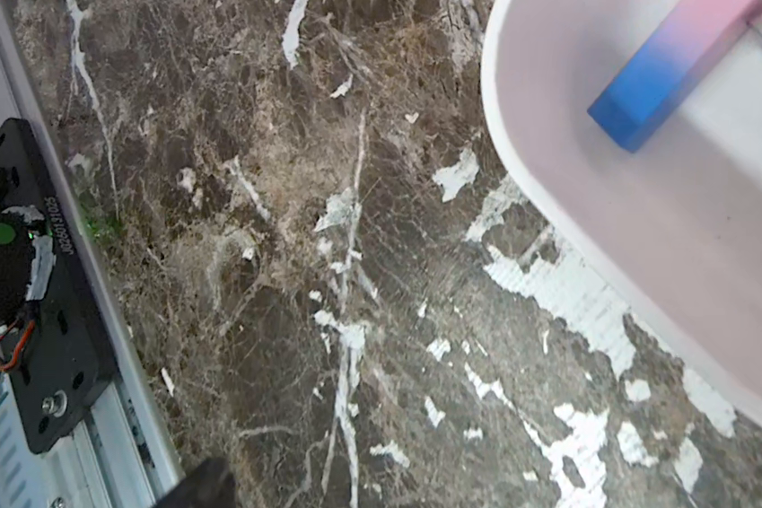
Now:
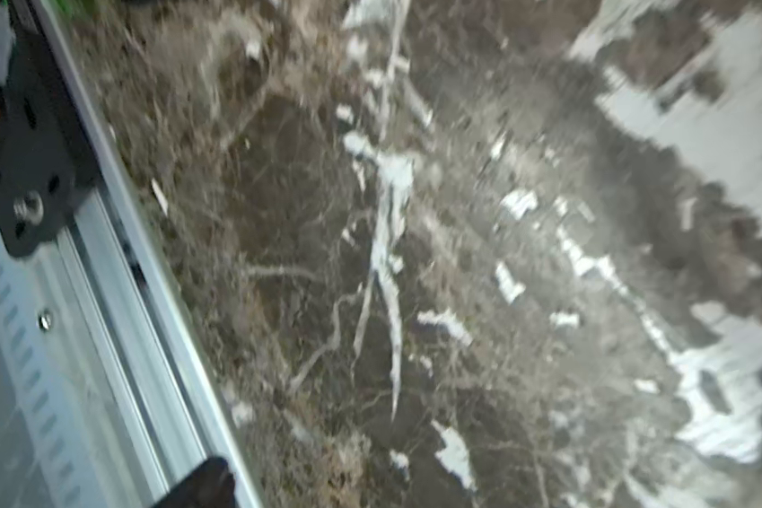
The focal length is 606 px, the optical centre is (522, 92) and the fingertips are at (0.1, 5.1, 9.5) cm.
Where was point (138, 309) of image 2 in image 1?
[142, 484]
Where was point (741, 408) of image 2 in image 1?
[591, 481]
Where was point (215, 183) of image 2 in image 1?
[214, 363]
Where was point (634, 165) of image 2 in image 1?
[510, 311]
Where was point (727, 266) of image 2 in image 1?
[572, 376]
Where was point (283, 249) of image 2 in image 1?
[267, 411]
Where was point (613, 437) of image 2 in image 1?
out of view
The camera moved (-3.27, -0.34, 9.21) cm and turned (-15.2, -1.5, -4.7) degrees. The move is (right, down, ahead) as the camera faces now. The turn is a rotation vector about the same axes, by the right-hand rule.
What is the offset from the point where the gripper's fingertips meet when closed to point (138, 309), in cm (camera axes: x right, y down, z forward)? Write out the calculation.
Same point in image 1: (142, 484)
Lens distortion: small, but non-square pixels can throw off triangulation
Depth ≈ 26.1 cm
Right of the camera ≈ -16.6 cm
Down from the camera ≈ 8.7 cm
From the fingertips = (right, down, depth) - fingertips = (-16.6, 8.7, 26.1) - (0.1, 5.1, 9.5) = (-16.7, 3.6, 16.6) cm
Is that point where the fingertips would close? no
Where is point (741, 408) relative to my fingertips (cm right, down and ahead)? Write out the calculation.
Same point in image 1: (591, 481)
Lens distortion: small
Without the rotation = (591, 481) rotated by (15.2, 1.5, 4.7) degrees = (576, 288)
Shift in x = 576 - 741 = -165 px
Pixels from centre = 576 - 522 = 54 px
Depth = (focal length * move right - pixels from centre * move ahead) / shift = (606 * (-3.27) - 54 * 9.21) / (-165) = (-1981.62 - 497.34) / (-165) = -2478.96 / (-165) = 15.0 cm
Right of the camera ≈ 5.4 cm
Down from the camera ≈ 7.3 cm
From the fingertips = (right, down, depth) - fingertips = (5.4, 7.3, 15.0) - (0.1, 5.1, 9.5) = (5.3, 2.2, 5.5) cm
Is that point where the fingertips would close? no
